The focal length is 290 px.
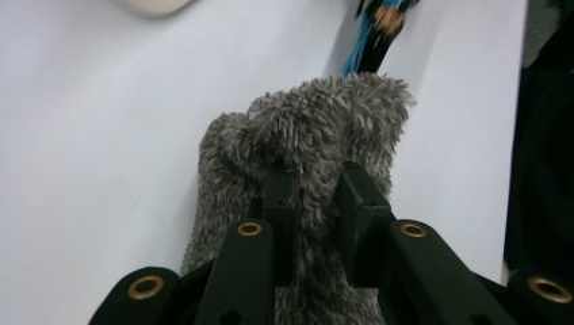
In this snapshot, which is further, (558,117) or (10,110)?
(558,117)

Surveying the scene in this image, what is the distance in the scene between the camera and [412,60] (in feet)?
0.827

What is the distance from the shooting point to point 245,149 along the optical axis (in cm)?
10.6

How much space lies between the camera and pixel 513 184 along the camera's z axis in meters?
0.291

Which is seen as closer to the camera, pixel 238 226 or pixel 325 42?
pixel 238 226

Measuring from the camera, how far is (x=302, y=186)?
93mm

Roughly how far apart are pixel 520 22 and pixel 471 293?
0.318 m

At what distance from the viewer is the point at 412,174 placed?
219 mm

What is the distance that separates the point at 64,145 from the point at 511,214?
0.401 m

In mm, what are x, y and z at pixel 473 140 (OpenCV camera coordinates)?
(146, -18, 229)

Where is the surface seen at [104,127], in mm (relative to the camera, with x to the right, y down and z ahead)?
(-143, -27, 230)

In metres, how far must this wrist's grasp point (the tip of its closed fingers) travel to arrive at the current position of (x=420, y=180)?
0.137

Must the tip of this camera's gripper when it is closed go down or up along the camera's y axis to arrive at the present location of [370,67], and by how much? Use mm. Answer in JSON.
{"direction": "up", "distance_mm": 79}

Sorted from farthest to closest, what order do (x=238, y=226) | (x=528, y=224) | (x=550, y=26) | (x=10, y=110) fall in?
(x=550, y=26) > (x=528, y=224) > (x=10, y=110) > (x=238, y=226)

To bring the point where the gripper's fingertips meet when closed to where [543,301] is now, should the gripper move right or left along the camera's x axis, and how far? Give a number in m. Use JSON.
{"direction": "right", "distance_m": 0.036}

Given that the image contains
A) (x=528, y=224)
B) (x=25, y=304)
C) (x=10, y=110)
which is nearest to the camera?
(x=25, y=304)

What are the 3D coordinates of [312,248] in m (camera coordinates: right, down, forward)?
(0.008, 0.027, 0.092)

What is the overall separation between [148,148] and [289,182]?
0.570 ft

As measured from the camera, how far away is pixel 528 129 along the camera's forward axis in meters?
0.311

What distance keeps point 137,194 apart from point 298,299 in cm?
16.6

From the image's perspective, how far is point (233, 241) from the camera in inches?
2.61

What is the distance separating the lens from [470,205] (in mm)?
212

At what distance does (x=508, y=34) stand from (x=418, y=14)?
0.265 feet

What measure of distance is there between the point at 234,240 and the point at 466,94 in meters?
0.249

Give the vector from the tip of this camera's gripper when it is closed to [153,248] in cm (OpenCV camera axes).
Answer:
(-10.1, 5.1, 8.7)

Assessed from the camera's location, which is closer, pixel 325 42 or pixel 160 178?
pixel 160 178

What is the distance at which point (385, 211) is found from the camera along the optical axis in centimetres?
7.6
